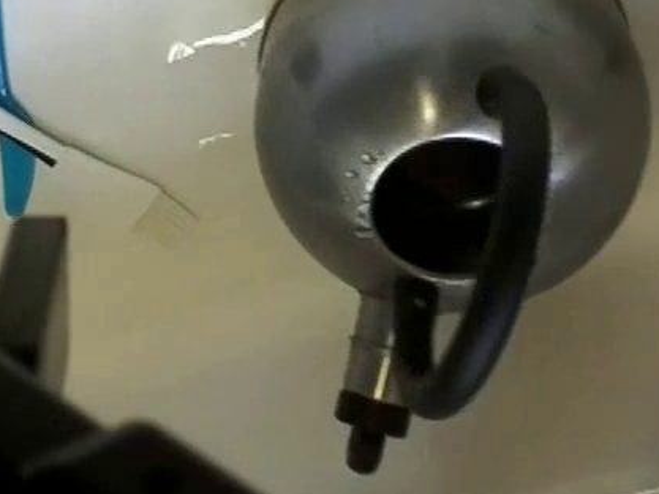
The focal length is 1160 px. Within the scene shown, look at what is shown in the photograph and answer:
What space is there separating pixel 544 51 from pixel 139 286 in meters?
0.30

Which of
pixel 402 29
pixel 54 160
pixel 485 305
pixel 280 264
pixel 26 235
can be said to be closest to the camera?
pixel 26 235

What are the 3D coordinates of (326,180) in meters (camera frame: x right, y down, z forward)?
(-0.002, -0.030, 0.532)

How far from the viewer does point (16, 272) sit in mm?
137

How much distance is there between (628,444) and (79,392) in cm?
32.9

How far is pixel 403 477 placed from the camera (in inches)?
24.62

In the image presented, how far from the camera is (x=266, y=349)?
70.9 centimetres

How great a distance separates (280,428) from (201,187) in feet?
0.47

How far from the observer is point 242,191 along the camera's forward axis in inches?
26.09

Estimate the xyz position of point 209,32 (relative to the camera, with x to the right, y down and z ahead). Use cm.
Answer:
(-6.3, -11.4, 60.4)

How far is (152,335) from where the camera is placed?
72.1cm

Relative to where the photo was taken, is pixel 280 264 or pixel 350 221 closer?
pixel 350 221

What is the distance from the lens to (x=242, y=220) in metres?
0.67

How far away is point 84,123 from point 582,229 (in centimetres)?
27.4

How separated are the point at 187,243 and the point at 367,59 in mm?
213

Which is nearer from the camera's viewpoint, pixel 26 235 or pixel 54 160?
pixel 26 235

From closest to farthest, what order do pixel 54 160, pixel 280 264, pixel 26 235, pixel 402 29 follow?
pixel 26 235
pixel 402 29
pixel 54 160
pixel 280 264

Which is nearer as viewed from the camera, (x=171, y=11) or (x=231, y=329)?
(x=171, y=11)

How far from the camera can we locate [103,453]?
95 mm

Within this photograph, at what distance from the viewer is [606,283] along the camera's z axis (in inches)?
26.17

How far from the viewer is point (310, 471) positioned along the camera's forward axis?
648 mm

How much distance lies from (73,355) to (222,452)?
125mm

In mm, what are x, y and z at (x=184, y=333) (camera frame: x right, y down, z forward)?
(-91, 54, 718)
